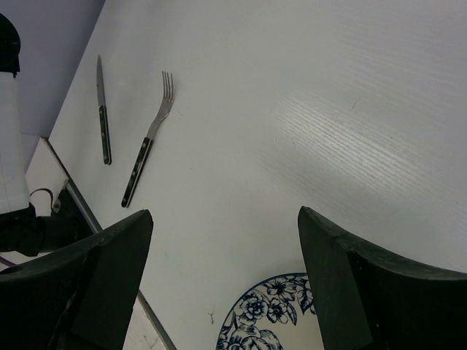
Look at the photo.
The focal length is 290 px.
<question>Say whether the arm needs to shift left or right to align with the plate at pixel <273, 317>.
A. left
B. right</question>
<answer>B</answer>
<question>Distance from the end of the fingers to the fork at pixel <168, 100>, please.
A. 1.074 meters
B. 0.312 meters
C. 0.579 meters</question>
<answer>B</answer>
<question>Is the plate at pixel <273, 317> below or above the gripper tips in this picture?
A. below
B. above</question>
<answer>A</answer>
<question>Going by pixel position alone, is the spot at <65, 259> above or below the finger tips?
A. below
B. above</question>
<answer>A</answer>
